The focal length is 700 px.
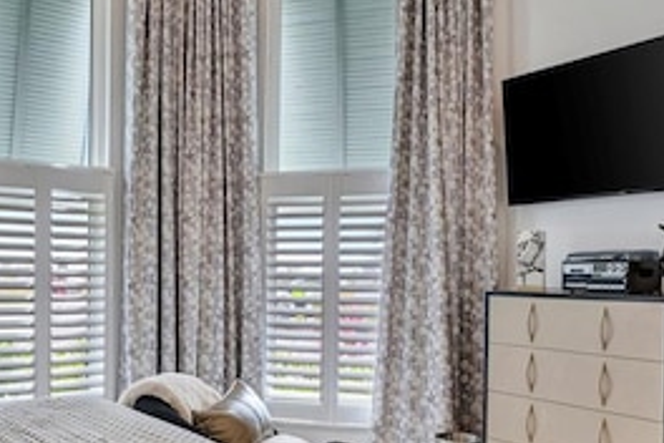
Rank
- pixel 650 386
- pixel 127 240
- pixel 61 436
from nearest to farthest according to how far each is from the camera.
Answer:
pixel 61 436
pixel 650 386
pixel 127 240

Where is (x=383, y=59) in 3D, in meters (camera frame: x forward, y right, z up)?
(4.41, 0.25, 0.95)

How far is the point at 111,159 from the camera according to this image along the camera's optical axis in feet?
13.0

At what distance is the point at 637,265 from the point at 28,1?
3.30 meters

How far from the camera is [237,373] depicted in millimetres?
4107

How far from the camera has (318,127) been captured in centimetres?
441

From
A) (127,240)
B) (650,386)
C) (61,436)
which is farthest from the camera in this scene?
(127,240)

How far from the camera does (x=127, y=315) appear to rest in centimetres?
384

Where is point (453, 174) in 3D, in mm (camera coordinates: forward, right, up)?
(4085, 598, 236)

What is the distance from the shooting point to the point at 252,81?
4258 mm

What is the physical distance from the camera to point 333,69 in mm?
4437

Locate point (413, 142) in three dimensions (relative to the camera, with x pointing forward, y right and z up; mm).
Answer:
(4161, 398, 427)

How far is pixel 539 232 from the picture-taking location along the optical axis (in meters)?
4.00

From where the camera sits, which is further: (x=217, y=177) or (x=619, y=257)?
(x=217, y=177)

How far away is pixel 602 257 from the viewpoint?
3.50m

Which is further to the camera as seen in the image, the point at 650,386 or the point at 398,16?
the point at 398,16

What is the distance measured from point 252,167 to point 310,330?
1.04 m

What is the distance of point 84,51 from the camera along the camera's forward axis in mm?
3985

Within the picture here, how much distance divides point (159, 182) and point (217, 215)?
394 millimetres

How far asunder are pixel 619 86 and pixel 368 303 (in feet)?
5.32

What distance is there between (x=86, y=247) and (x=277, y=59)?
1660 mm

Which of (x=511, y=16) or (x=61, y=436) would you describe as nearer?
(x=61, y=436)

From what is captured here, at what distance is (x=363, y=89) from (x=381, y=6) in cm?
49
